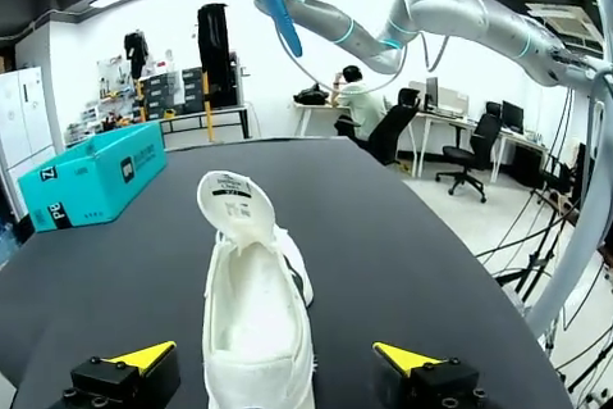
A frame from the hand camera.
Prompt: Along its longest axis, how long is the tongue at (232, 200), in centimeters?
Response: That's around 7.8 cm.

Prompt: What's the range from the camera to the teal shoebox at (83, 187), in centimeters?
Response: Its depth is about 46.1 cm.

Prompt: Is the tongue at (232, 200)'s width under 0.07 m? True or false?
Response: True

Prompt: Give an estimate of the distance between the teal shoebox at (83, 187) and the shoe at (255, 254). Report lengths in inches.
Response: About 18.8 in, straight-line.

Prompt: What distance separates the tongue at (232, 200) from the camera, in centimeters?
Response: Somewhere near 22.0 cm.

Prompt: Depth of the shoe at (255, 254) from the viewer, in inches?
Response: Roughly 8.7 in from the viewpoint.

